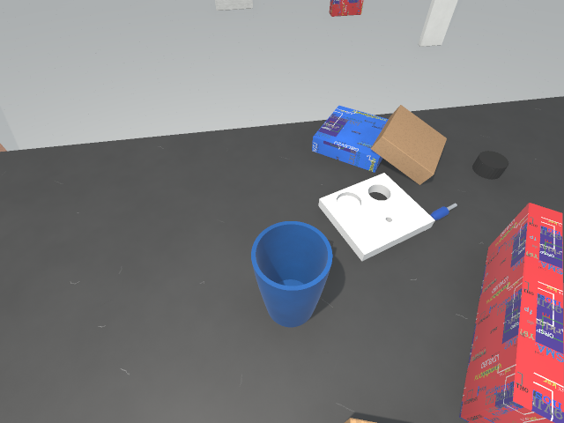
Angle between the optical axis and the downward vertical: 40 degrees
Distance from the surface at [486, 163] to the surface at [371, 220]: 18 centimetres
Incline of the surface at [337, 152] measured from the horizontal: 90 degrees
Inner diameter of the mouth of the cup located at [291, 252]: 5 centimetres
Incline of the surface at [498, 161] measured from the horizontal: 0 degrees
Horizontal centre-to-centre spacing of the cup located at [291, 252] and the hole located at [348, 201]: 13 centimetres
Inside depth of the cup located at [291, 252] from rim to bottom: 8 centimetres
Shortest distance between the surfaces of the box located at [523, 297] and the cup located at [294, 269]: 12 centimetres
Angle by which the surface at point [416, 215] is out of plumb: 90 degrees
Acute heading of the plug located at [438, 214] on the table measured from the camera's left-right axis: 30 degrees
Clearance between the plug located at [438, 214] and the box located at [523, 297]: 5 centimetres
